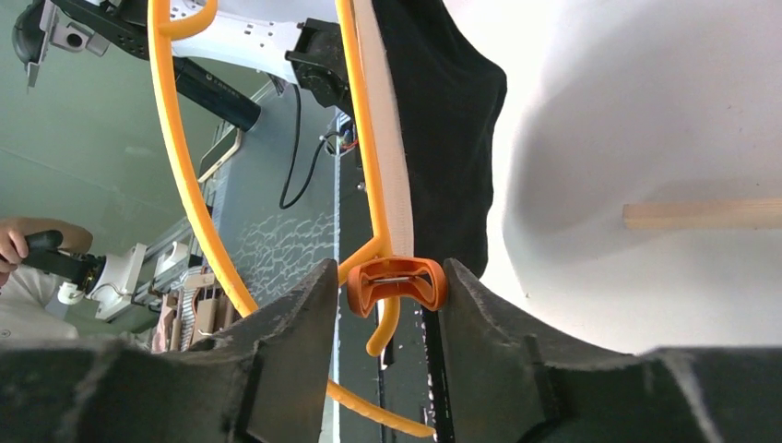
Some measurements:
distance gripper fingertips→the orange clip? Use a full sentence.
Measured at the fingertips, my distance to the orange clip is 1.4 cm.
